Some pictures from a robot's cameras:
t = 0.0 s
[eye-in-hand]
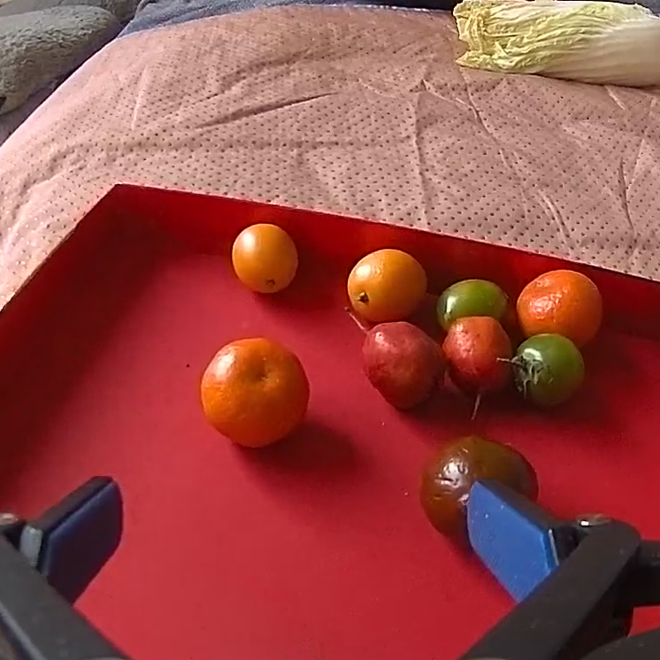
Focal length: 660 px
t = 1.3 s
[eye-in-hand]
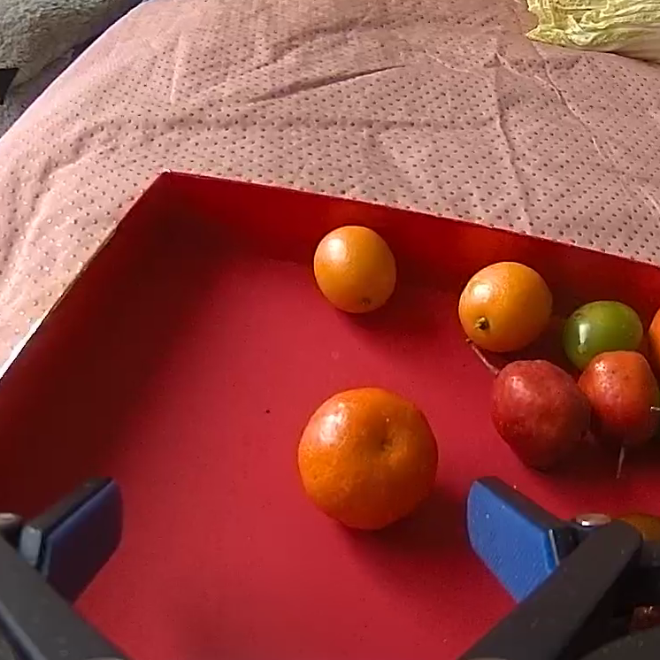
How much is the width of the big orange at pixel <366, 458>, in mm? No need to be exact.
39 mm
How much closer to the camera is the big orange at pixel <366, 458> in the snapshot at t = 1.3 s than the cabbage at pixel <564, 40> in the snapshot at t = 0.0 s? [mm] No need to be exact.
327 mm
